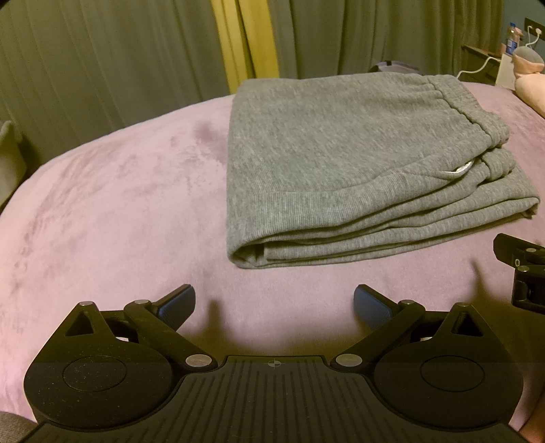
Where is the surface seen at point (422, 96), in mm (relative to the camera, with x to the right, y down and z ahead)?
(165, -148, 227)

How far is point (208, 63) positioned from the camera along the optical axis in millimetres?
869

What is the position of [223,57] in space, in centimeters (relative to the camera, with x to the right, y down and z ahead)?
(-21.8, -69.5, 85.4)

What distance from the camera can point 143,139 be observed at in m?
0.362

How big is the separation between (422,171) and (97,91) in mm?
1259

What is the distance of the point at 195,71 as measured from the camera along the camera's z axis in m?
0.881

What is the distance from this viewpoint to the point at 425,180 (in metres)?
0.165

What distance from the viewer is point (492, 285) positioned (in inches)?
6.08

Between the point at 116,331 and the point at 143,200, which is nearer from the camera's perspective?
the point at 116,331

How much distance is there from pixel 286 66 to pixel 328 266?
100.7 centimetres

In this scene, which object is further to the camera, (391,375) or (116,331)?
(116,331)

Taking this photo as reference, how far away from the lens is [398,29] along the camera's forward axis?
0.837 meters

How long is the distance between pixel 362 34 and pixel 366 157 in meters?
1.100

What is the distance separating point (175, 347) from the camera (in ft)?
0.213

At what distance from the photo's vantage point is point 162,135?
353mm

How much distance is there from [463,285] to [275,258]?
15.6 centimetres

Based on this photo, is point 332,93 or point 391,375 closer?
point 391,375

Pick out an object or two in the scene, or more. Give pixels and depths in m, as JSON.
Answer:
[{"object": "pink bedspread", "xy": [119, 204], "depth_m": 0.266}]
